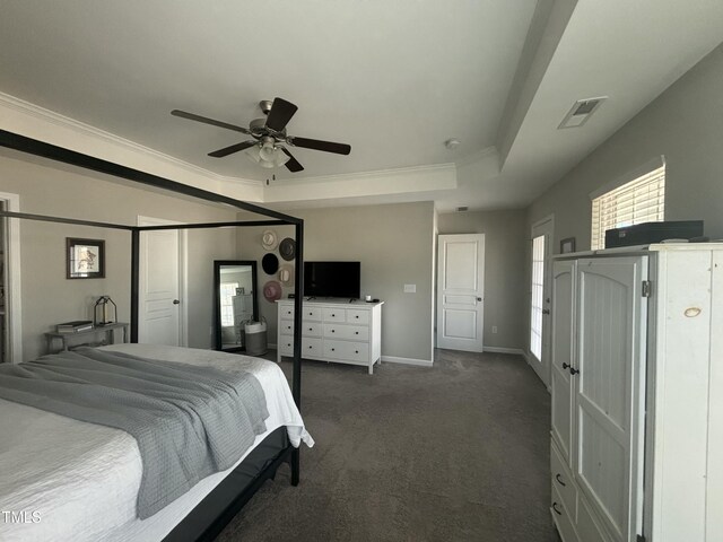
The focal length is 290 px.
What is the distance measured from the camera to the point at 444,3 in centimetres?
135

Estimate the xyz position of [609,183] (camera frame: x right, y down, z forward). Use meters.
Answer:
(1.80, -0.63, 2.08)

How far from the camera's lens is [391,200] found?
4.06 meters

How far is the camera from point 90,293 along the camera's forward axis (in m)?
3.05

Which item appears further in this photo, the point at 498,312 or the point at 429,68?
the point at 498,312

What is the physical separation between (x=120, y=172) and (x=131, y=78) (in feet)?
4.66

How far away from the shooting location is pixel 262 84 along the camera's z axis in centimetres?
198

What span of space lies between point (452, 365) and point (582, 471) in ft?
9.86

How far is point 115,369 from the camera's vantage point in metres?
1.68

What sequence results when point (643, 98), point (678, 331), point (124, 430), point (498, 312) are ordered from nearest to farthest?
point (678, 331)
point (124, 430)
point (643, 98)
point (498, 312)

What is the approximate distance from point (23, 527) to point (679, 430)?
5.99 feet

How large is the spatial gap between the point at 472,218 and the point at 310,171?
2894 millimetres

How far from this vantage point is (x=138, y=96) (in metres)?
2.12

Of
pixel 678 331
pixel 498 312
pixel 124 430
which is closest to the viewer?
pixel 678 331

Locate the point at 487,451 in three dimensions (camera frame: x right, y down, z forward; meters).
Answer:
(1.00, 1.43, 2.27)

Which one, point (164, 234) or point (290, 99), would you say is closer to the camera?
point (290, 99)

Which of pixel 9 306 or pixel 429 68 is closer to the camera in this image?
pixel 429 68

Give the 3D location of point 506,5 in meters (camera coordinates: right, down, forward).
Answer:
(0.68, -1.25, 1.35)

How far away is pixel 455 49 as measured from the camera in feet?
5.36

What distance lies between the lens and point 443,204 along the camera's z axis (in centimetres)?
439

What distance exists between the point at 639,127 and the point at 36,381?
3.62 metres

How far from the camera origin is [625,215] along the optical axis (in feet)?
6.42

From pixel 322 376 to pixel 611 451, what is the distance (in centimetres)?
313
